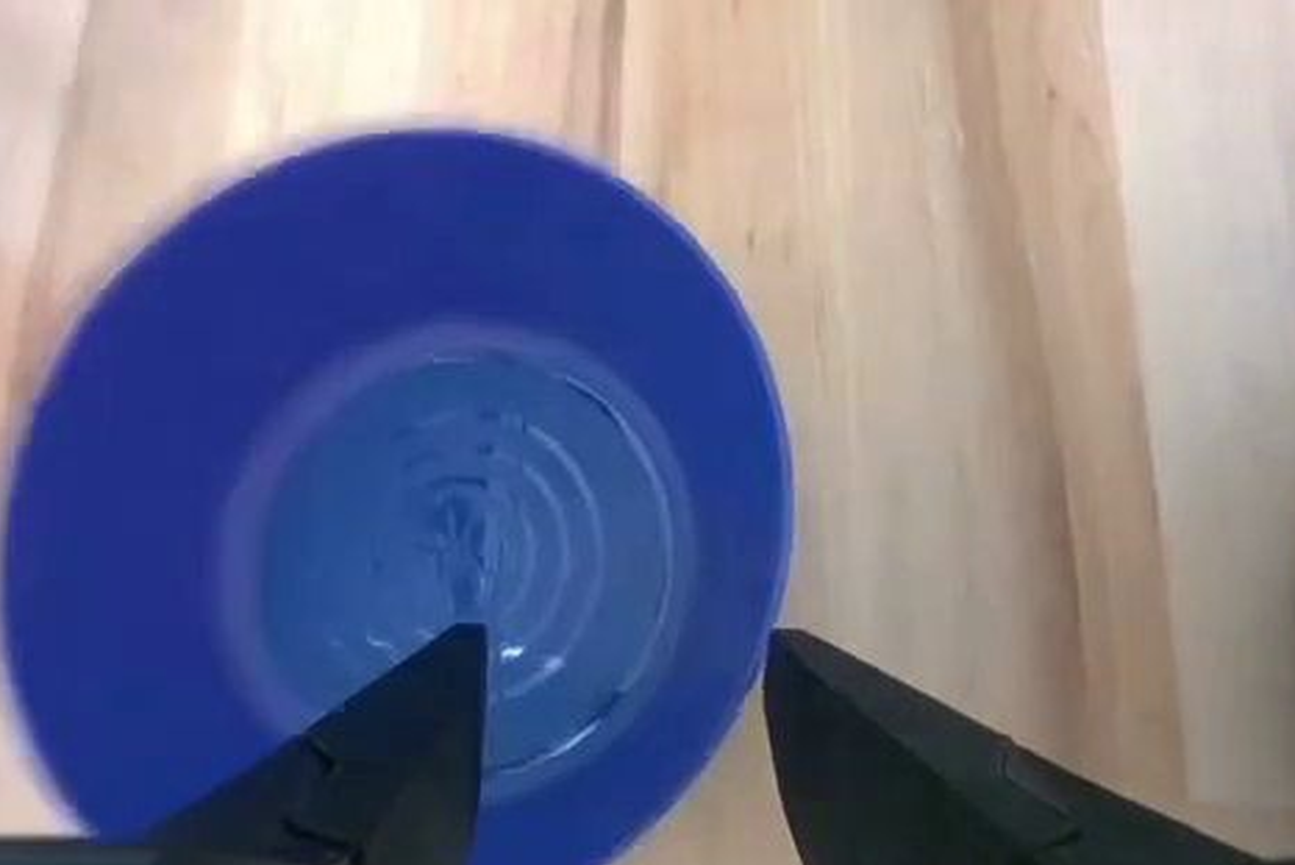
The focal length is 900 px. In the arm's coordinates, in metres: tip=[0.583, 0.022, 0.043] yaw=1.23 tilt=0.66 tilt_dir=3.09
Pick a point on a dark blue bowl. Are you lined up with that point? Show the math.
Dark blue bowl: pixel (384, 515)
Where the gripper would land if it went straight down: (679, 683)
Offset right in the picture ≈ -0.053 m
Offset up in the picture ≈ 0.031 m
Picture right, in the arm's axes = (cos(yaw), sin(yaw)) = (cos(1.23), sin(1.23)) = (0.334, 0.942)
Picture up, in the arm's axes = (-sin(yaw), cos(yaw)) = (-0.942, 0.334)
Move = offset right · picture right + offset up · picture up = -0.053 · (0.334, 0.942) + 0.031 · (-0.942, 0.334) = (-0.047, -0.040) m
New position = tip + move = (0.583, 0.022) + (-0.047, -0.040) = (0.536, -0.018) m
Length of the move = √((-0.047)² + (-0.040)²) = 0.062 m
Lined up (within 0.02 m)? 0.062 ≥ 0.02, so no
